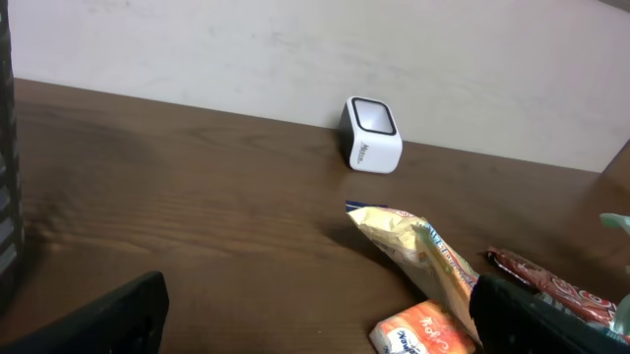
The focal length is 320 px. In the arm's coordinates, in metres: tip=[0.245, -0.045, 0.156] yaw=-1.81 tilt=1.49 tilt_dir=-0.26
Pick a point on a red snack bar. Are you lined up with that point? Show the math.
Red snack bar: pixel (592, 308)
Going straight down, the gripper lands: below the picture
Offset right in the picture ≈ 0.365 m
Offset up in the picture ≈ 0.168 m
Picture right, in the arm's axes = (cos(yaw), sin(yaw)) = (cos(-1.81), sin(-1.81)) = (-0.237, -0.972)
Picture up, in the arm's axes = (-sin(yaw), cos(yaw)) = (0.972, -0.237)
Move = offset right × picture right + offset up × picture up = 0.365 × (-0.237, -0.972) + 0.168 × (0.972, -0.237) = (0.077, -0.395) m
Goal = tip + move = (0.245, -0.045) + (0.077, -0.395) = (0.322, -0.440) m
Length of the move = √(0.077² + (-0.395)²) = 0.402 m
Lined up (within 0.02 m)? 0.402 ≥ 0.02, so no
